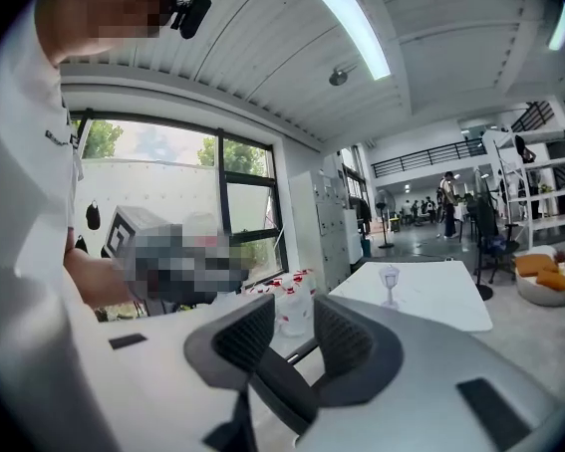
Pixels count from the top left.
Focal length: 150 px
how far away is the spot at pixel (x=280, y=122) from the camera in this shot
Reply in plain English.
2.1 m, roughly.
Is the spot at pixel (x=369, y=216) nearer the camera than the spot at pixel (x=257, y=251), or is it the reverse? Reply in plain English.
The spot at pixel (x=257, y=251) sits closer.
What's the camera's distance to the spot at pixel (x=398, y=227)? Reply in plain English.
The spot at pixel (x=398, y=227) sits about 4.2 m away.
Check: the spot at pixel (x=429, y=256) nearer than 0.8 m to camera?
No.
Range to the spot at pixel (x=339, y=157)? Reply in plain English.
Roughly 3.7 m.
